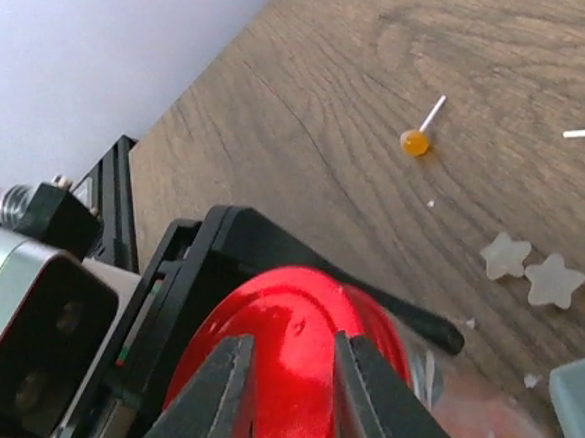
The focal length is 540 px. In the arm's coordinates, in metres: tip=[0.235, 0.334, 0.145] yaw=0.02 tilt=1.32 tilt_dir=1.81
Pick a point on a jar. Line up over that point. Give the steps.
Jar: at (293, 309)
Where the gripper would land: (347, 396)
Offset right in the picture ≈ -0.011 m
Offset up in the picture ≈ 0.022 m
Picture right, in the arm's axes = (cos(yaw), sin(yaw)) = (cos(0.02), sin(0.02)) = (1.000, 0.020)
Picture up, in the arm's axes = (-sin(yaw), cos(yaw)) = (-0.020, 1.000)
Move = offset right * picture right + offset up * picture up = -0.011 * (1.000, 0.020) + 0.022 * (-0.020, 1.000) = (-0.011, 0.022) m
Target = tip + move = (0.235, 0.334) + (-0.011, 0.022) = (0.224, 0.356) m
Distance to move = sqrt((-0.011)^2 + 0.022^2) = 0.025 m
Lined up already (within 0.02 m)? 0.025 >= 0.02, so no
